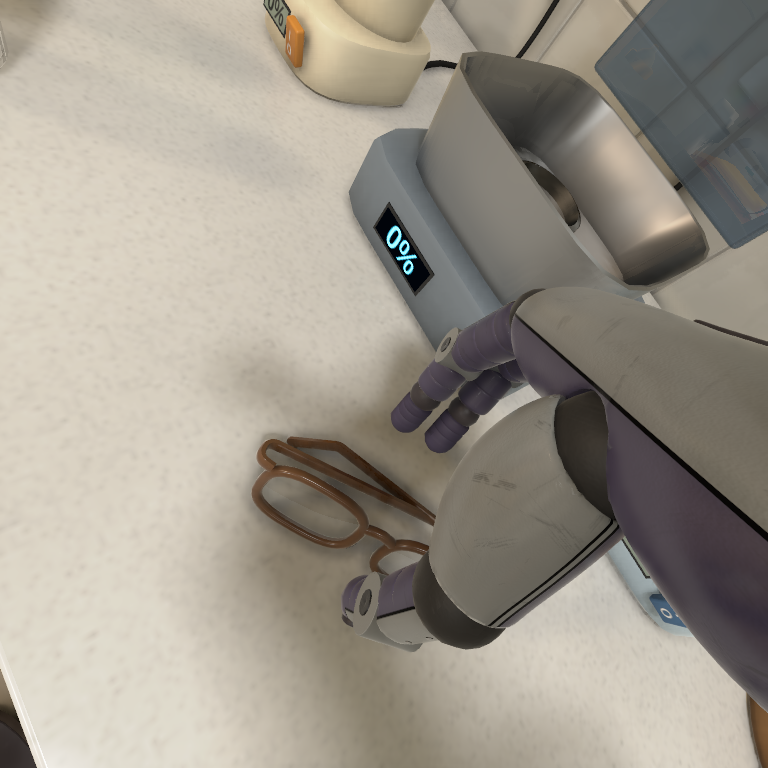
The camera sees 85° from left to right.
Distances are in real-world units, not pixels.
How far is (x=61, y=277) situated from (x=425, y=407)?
186mm

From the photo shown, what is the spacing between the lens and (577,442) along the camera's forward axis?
75 mm

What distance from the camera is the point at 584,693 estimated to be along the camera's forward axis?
0.241 meters

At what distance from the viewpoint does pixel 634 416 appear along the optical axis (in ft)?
0.217

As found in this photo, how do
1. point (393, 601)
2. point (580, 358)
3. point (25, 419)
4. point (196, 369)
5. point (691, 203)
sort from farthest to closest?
point (691, 203)
point (196, 369)
point (25, 419)
point (393, 601)
point (580, 358)

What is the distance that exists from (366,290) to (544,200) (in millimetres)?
124

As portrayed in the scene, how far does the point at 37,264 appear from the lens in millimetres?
201

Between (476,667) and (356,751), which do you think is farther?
(476,667)

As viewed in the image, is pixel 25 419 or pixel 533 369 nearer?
pixel 533 369

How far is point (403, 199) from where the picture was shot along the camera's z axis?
0.268 meters

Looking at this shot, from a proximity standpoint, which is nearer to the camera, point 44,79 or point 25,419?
point 25,419

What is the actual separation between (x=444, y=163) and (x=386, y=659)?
0.273 m

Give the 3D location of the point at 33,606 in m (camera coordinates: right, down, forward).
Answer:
(-0.128, 0.081, 0.153)

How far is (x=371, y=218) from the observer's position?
296 millimetres

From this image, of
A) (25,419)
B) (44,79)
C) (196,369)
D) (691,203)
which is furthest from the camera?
(691,203)

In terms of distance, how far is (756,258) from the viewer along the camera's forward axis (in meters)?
0.415

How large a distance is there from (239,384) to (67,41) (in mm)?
247

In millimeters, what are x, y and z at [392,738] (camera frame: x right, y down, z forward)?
(4, 159, 188)

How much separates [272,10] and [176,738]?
469mm

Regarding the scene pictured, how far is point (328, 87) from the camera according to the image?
1.137 ft

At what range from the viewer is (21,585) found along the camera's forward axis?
0.505 feet

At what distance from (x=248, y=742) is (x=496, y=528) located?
0.522 feet

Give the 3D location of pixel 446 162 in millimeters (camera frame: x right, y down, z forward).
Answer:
(38, -134, 254)
